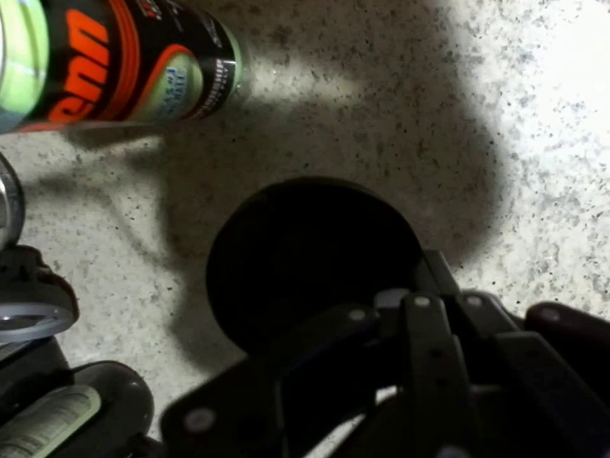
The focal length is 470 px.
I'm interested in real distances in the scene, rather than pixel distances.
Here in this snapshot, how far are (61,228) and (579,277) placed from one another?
43.5cm

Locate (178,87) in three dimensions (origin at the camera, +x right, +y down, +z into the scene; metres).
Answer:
(-0.067, -0.076, 0.254)

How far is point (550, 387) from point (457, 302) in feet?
0.141

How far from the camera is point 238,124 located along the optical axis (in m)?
0.364

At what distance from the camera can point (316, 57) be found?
334mm

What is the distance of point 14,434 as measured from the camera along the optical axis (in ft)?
1.184

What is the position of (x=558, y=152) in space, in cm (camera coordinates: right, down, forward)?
(17.0, -5.1, 30.3)

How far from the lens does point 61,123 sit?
0.682 feet

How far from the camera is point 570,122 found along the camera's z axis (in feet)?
0.972

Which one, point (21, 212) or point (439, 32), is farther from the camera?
point (21, 212)

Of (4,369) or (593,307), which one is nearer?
(593,307)

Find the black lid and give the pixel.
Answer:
(309,257)

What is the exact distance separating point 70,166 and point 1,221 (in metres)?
0.094

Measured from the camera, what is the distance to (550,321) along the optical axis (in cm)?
11.3

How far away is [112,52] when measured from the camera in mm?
204

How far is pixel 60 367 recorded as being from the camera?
471 mm

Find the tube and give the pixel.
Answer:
(96,67)

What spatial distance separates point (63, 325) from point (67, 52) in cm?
32.5

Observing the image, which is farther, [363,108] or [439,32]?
[363,108]
